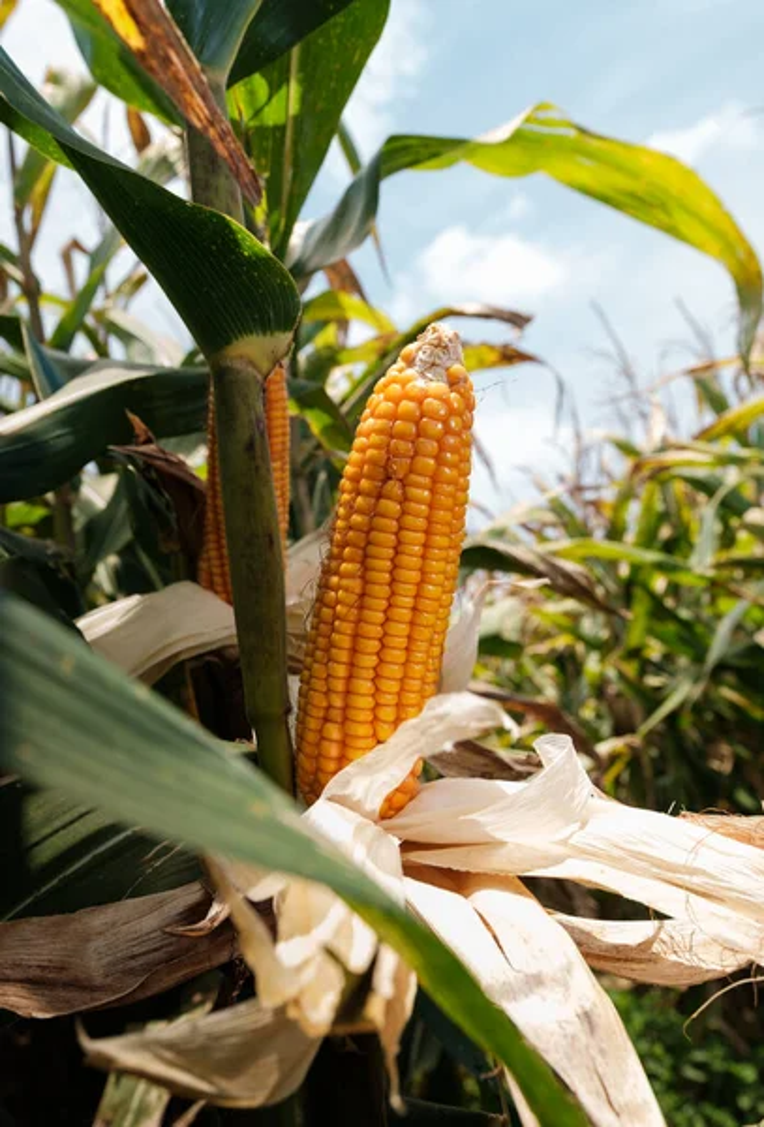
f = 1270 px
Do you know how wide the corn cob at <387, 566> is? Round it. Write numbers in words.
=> five centimetres
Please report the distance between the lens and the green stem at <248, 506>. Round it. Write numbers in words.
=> forty-seven centimetres
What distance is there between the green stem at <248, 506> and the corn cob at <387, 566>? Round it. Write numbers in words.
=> six centimetres
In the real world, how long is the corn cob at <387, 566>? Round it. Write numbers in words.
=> nineteen centimetres
